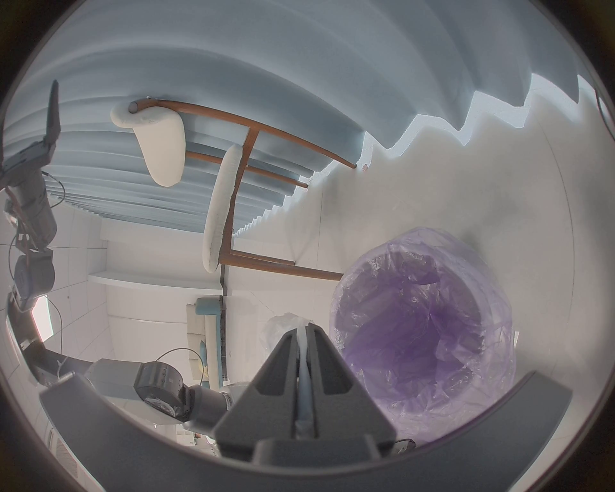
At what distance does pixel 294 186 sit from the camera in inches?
34.61

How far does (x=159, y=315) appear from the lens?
2.475 metres

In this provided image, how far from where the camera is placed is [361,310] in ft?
0.822

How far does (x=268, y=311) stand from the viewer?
115.1cm

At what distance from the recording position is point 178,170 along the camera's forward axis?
0.533 m

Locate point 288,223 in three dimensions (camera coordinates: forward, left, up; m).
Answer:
(1.032, 0.116, 0.141)

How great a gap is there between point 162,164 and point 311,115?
56.1 centimetres

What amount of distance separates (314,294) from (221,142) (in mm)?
735

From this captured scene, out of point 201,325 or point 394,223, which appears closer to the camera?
point 394,223

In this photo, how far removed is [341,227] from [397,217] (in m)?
0.232

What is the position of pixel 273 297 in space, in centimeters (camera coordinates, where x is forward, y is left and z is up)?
(110.2, 22.6, -34.7)

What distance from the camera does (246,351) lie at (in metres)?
1.593

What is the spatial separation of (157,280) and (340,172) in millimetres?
3749

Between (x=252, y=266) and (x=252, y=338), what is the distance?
1.397m

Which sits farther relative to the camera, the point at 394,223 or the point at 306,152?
the point at 306,152

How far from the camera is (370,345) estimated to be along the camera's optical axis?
23.5 cm

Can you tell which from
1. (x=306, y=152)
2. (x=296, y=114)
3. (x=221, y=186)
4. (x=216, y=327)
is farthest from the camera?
(x=216, y=327)

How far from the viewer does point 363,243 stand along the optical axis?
0.528 m

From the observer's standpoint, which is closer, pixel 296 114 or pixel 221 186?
pixel 221 186

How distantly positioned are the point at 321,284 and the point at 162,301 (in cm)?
354.3

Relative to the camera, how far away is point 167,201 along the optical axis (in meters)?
1.100

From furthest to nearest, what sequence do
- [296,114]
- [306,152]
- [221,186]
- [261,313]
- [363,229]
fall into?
[261,313], [306,152], [363,229], [296,114], [221,186]

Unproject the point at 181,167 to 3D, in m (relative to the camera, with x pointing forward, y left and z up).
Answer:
(0.531, 0.504, 0.317)
